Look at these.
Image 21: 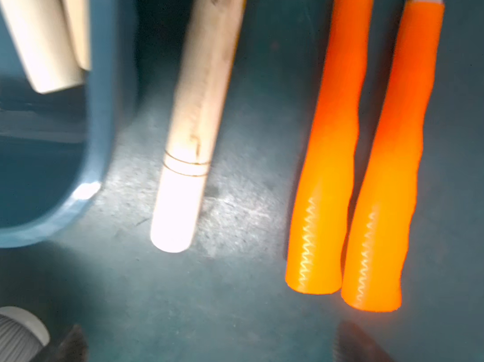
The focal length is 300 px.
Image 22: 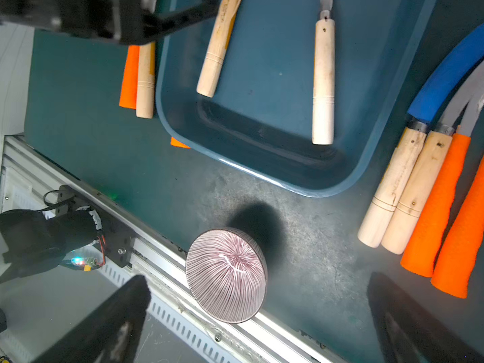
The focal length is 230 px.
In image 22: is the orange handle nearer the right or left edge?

right

